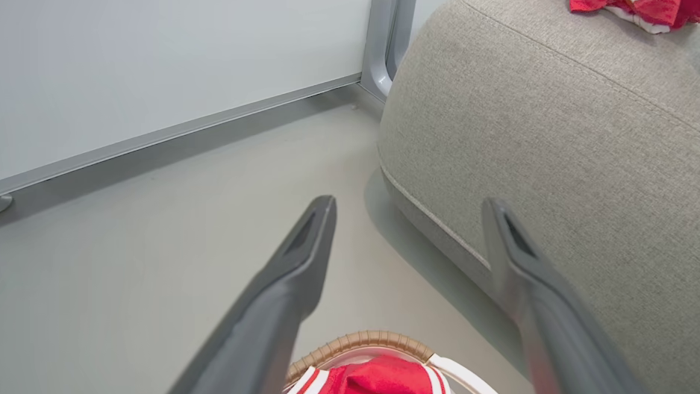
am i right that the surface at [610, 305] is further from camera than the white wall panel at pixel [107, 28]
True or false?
False.
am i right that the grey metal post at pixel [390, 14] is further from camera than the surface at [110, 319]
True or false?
True.
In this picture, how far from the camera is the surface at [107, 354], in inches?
Approx. 15.2 inches.
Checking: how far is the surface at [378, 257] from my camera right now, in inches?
Approx. 19.7 inches.
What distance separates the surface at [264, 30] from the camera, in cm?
Approx. 50.8 centimeters.
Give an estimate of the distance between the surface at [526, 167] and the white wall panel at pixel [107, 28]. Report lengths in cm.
Approx. 43.9 centimeters.
